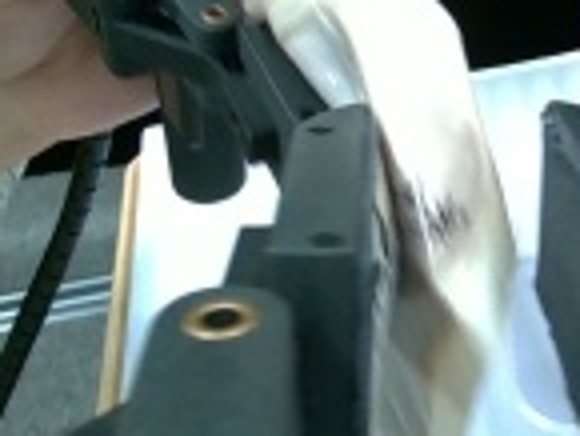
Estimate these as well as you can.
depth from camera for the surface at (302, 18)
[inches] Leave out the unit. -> 5.7
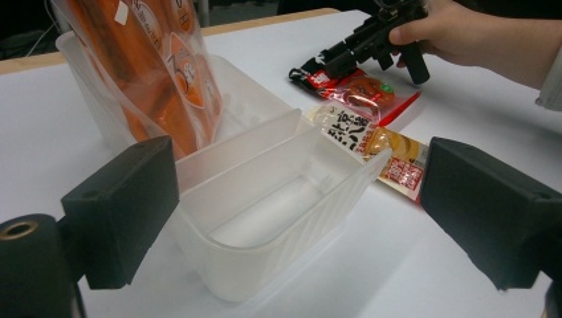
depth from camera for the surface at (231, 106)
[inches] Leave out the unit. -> 12.5
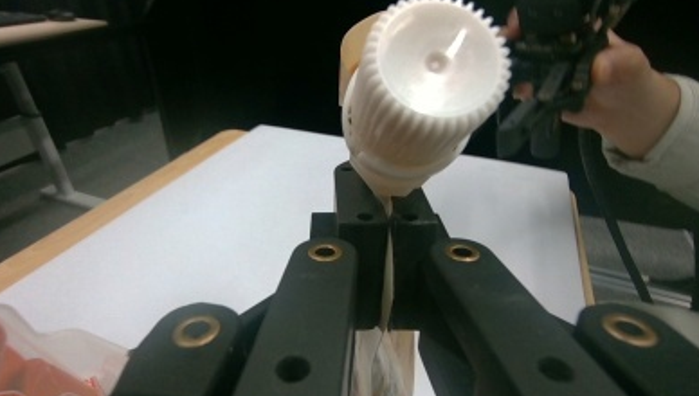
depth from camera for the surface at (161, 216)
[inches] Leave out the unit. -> 18.4
